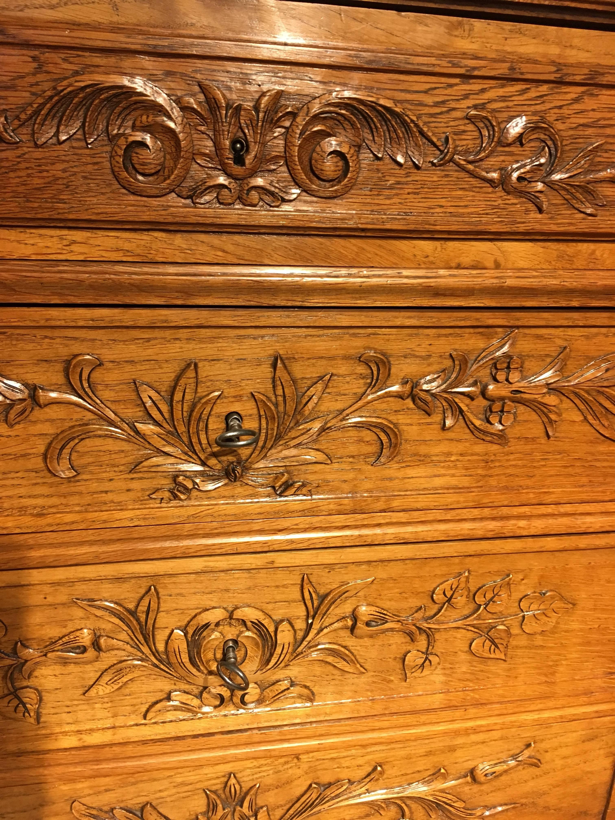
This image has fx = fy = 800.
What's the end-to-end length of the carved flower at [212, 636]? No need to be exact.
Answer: 95 mm.
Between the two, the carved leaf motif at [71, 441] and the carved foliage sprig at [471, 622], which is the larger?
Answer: The carved foliage sprig.
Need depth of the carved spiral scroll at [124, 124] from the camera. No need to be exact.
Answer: 502 mm.
